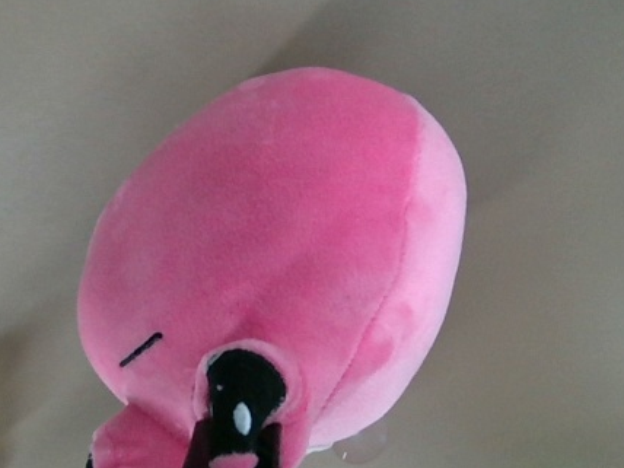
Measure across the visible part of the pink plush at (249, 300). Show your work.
Real size ≈ 12.7 cm
Edge pixels: (118, 191), (384, 412)
Size in the image = √((384 − 118)² + (412 − 191)²) = 346 px
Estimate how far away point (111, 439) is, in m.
0.18
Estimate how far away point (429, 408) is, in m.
0.45
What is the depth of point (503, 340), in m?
0.41
